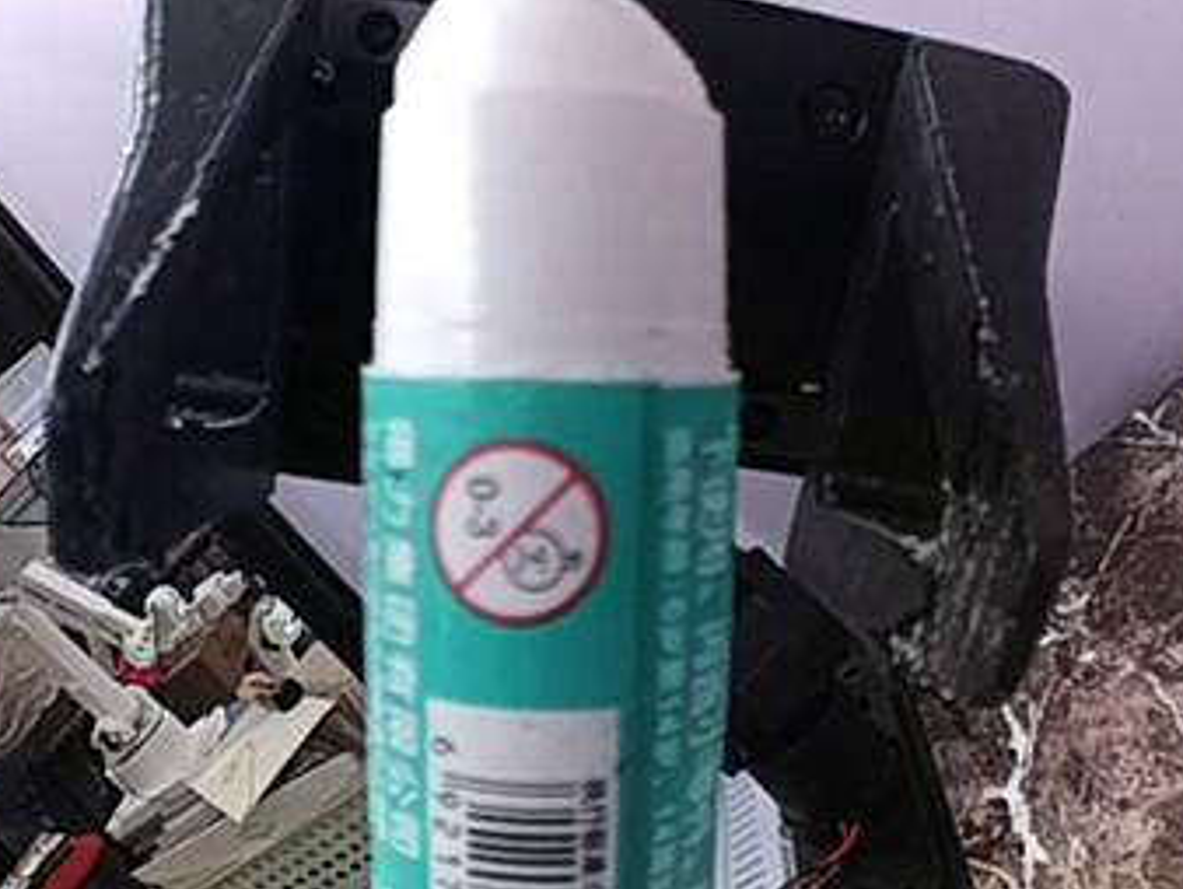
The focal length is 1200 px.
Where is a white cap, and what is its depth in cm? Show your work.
Position in the image: (551, 197)
Endpoints: (383, 170), (723, 180)
Span in the image = sqrt((723 - 383)^2 + (180 - 170)^2) = 340 px
True span: about 2.1 cm
Distance = focal length * true span / span in the image = 1200 * 2.1 / 340 = 7.4 cm
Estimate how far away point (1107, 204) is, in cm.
64.1
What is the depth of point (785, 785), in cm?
52.9
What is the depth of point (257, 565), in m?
0.76
